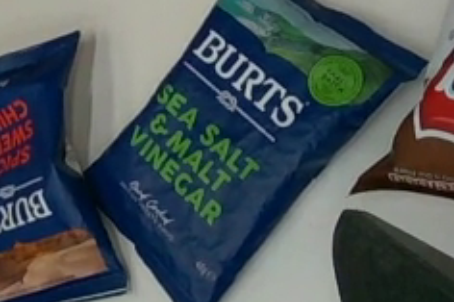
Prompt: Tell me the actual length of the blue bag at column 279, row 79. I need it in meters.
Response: 0.185

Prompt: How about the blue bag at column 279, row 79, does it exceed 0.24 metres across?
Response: no

